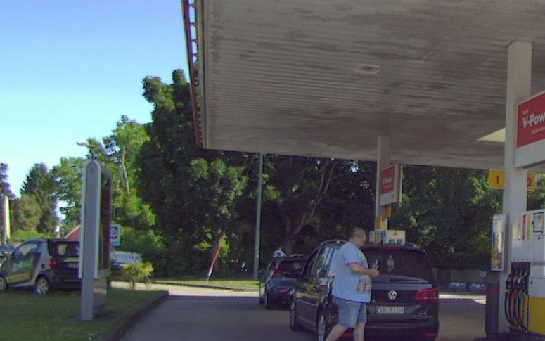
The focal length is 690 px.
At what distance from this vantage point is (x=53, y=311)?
1293 centimetres

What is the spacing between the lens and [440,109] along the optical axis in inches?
658

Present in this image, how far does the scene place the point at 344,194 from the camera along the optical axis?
40519mm

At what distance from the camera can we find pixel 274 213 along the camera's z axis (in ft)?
141

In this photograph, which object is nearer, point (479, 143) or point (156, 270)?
point (479, 143)

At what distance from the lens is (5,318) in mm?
11995

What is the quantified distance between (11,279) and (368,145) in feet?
36.0

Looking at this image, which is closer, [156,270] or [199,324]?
[199,324]

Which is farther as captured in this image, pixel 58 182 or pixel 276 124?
pixel 58 182

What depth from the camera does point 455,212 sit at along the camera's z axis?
35687mm

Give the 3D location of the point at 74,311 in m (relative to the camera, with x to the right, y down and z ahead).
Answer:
(-3.42, 2.39, 12.59)

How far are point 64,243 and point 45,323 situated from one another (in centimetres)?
868

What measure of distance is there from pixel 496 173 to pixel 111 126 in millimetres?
50632

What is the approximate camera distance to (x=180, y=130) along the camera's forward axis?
37319mm

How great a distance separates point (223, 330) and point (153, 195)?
27.5 meters

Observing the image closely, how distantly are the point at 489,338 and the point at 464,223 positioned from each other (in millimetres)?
26523

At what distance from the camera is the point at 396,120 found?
1828 cm

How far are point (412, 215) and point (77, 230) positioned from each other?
2574 centimetres

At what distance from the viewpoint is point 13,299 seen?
1544 cm

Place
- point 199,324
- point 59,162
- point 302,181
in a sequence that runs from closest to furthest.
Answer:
point 199,324 < point 302,181 < point 59,162

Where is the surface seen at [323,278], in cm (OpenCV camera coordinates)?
(66, 133, 885)

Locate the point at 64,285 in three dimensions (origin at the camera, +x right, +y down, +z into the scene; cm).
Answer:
(-543, 294, 1909)

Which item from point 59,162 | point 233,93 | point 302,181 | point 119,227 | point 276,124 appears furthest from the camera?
point 59,162
